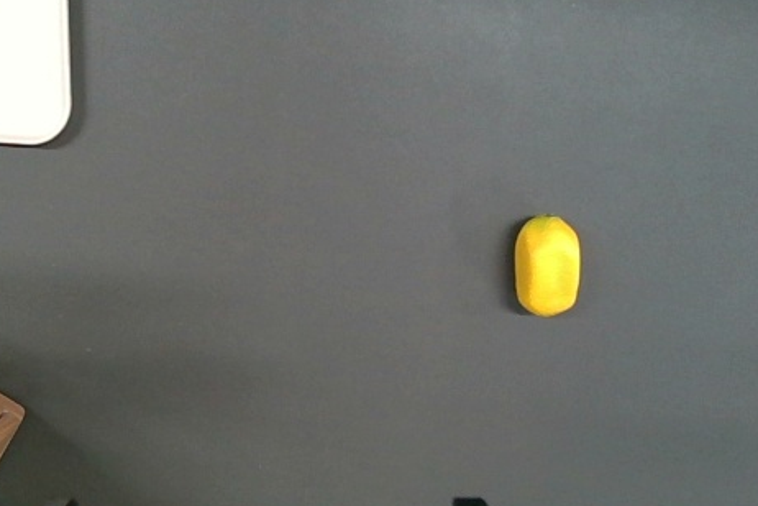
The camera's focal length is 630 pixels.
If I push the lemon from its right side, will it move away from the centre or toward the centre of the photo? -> Toward the centre.
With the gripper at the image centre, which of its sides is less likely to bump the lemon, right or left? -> Left.
